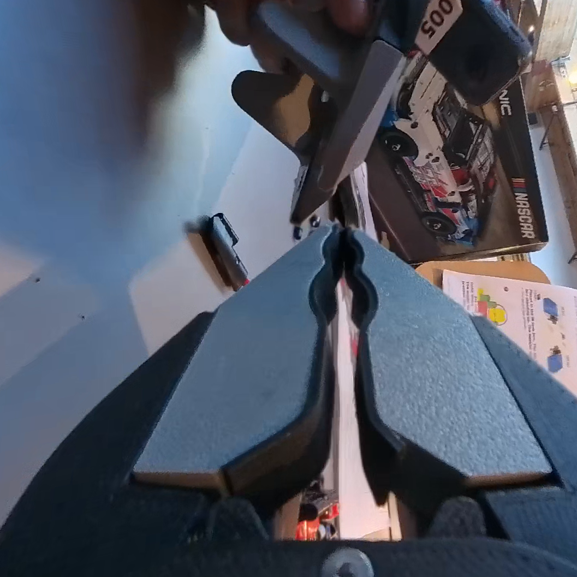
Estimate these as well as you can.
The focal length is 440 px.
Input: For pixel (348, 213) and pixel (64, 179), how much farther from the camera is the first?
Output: 304 millimeters
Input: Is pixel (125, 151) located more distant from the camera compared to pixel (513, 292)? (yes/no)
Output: No
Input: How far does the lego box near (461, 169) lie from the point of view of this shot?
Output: 652 millimeters
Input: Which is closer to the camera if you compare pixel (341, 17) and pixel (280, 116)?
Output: Pixel (341, 17)
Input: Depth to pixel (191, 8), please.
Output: 225 millimeters
